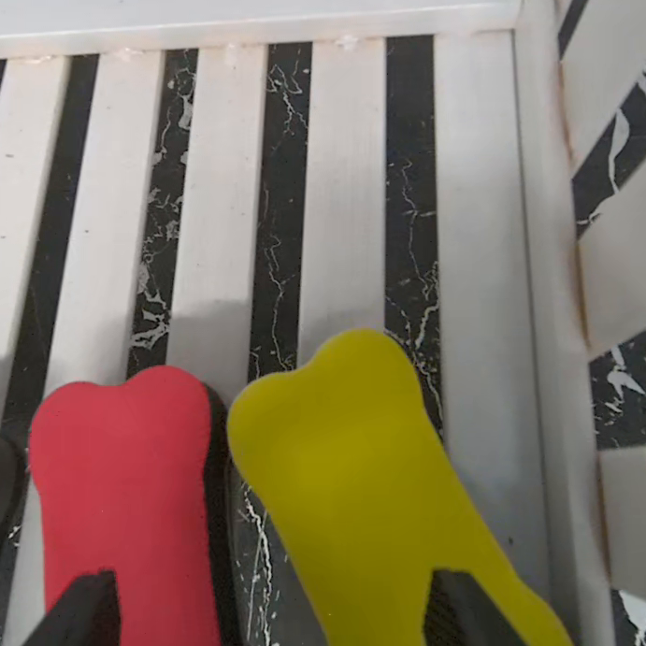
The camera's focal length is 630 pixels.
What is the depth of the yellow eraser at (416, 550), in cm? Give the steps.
True span ≈ 3.4 cm
Edge pixels: (314, 609), (479, 515)
Span in the image = √((479 - 314)² + (609 - 515)²) = 190 px
Depth = focal length × true span / span in the image = 630 × 3.4 / 190 = 11.3 cm
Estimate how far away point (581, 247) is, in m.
0.12
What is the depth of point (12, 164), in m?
0.18
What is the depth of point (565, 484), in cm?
11.7
